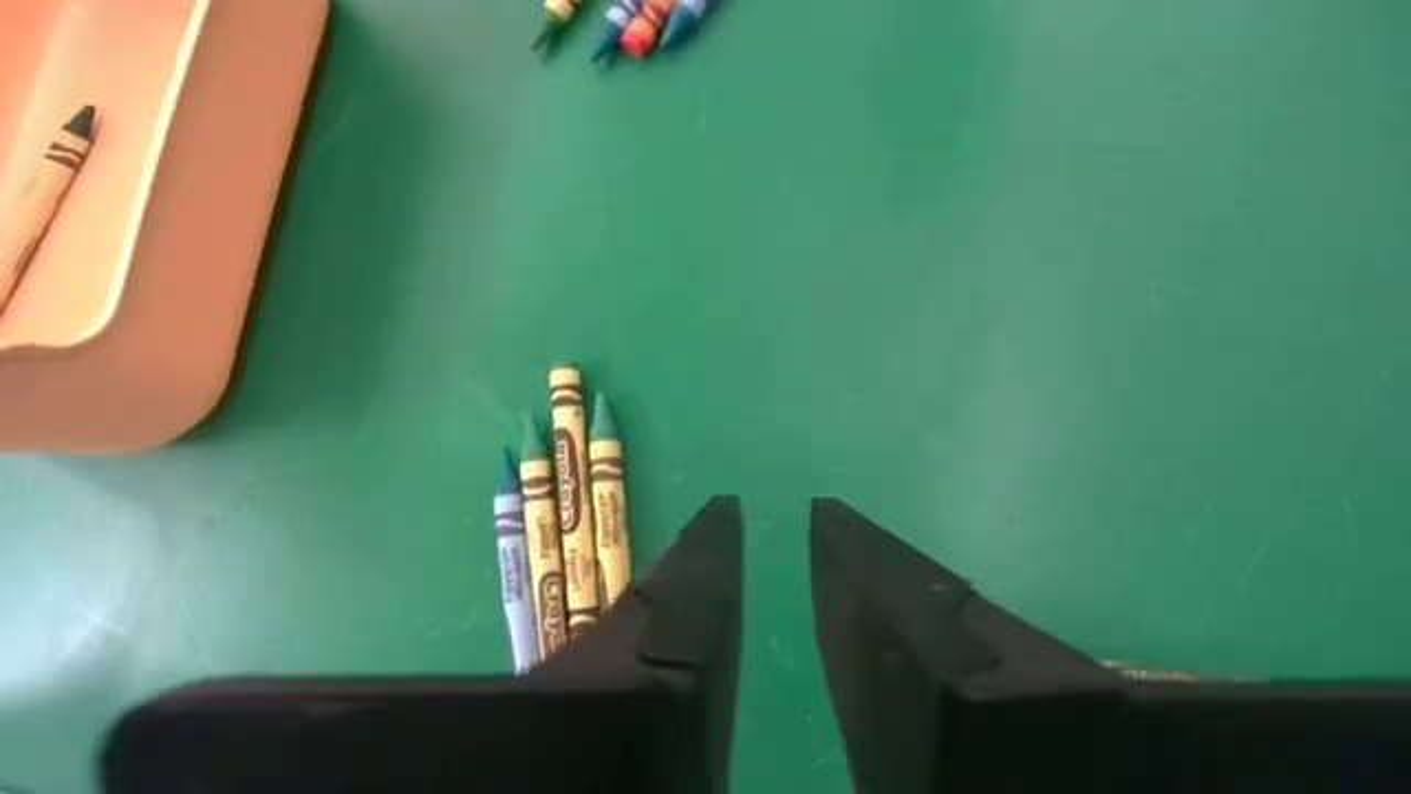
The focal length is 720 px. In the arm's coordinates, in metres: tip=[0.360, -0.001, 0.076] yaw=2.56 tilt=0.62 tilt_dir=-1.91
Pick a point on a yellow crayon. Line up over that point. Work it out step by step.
Yellow crayon: at (565, 378)
Where the gripper would land: (804, 553)
Error right in the image ≈ -0.063 m
Error up in the image ≈ 0.047 m
Image right, in the arm's axes = (cos(yaw), sin(yaw)) = (cos(2.56), sin(2.56)) = (-0.836, 0.549)
Image up, in the arm's axes = (-sin(yaw), cos(yaw)) = (-0.549, -0.836)
Move = error right × image right + error up × image up = -0.063 × (-0.836, 0.549) + 0.047 × (-0.549, -0.836) = (0.027, -0.074) m
New position = tip + move = (0.360, -0.001) + (0.027, -0.074) = (0.387, -0.075) m
Distance to move = √(0.027² + (-0.074)²) = 0.079 m
Lined up before moving (within 0.02 m)? 0.079 ≥ 0.02, so no
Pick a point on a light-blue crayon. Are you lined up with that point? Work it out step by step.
Light-blue crayon: at (508, 492)
Where the gripper would land: (804, 553)
Error right in the image ≈ -0.080 m
Error up in the image ≈ 0.017 m
Image right, in the arm's axes = (cos(yaw), sin(yaw)) = (cos(2.56), sin(2.56)) = (-0.836, 0.549)
Image up, in the arm's axes = (-sin(yaw), cos(yaw)) = (-0.549, -0.836)
Move = error right × image right + error up × image up = -0.080 × (-0.836, 0.549) + 0.017 × (-0.549, -0.836) = (0.058, -0.058) m
New position = tip + move = (0.360, -0.001) + (0.058, -0.058) = (0.418, -0.059) m
Distance to move = √(0.058² + (-0.058)²) = 0.082 m
Lined up (within 0.02 m)? 0.082 ≥ 0.02, so no
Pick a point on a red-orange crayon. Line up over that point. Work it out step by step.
Red-orange crayon: at (640, 36)
Where the gripper would land: (804, 553)
Error right in the image ≈ -0.043 m
Error up in the image ≈ 0.154 m
Image right, in the arm's axes = (cos(yaw), sin(yaw)) = (cos(2.56), sin(2.56)) = (-0.836, 0.549)
Image up, in the arm's axes = (-sin(yaw), cos(yaw)) = (-0.549, -0.836)
Move = error right × image right + error up × image up = -0.043 × (-0.836, 0.549) + 0.154 × (-0.549, -0.836) = (-0.049, -0.152) m
New position = tip + move = (0.360, -0.001) + (-0.049, -0.152) = (0.311, -0.153) m
Distance to move = √((-0.049)² + (-0.152)²) = 0.160 m
Lined up before moving (within 0.02 m)? 0.160 ≥ 0.02, so no
